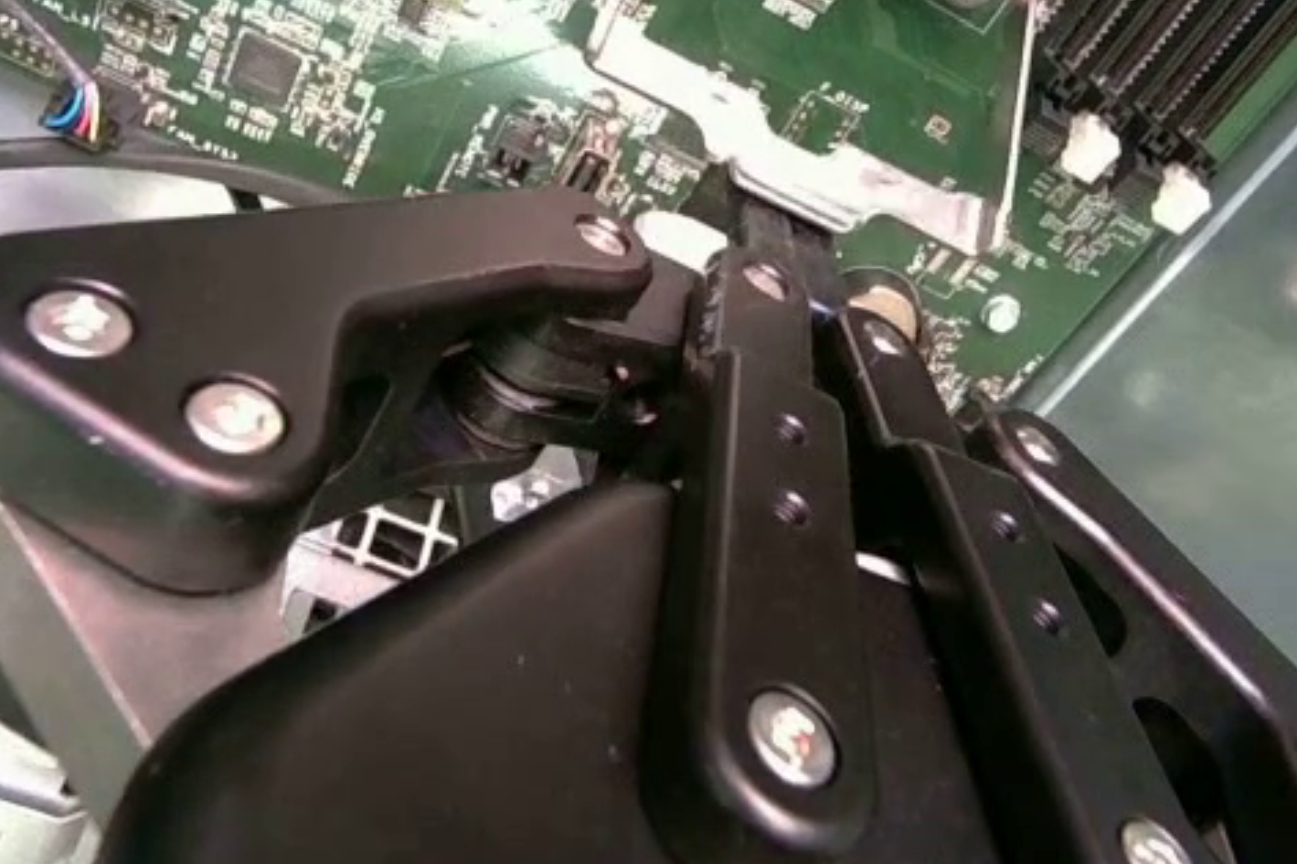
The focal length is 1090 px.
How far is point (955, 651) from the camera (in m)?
0.08
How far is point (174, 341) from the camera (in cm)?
7.1
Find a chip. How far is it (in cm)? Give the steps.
Pixel: (264, 72)
Endpoints: (233, 56), (294, 87)
Apparent size = sqrt((294 - 233)^2 + (87 - 56)^2) = 68 px
True size: about 1.2 cm
Distance from the camera = focal length * true size / apparent size = 1090 * 1.2 / 68 = 19.2 cm
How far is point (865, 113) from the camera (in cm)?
19.7
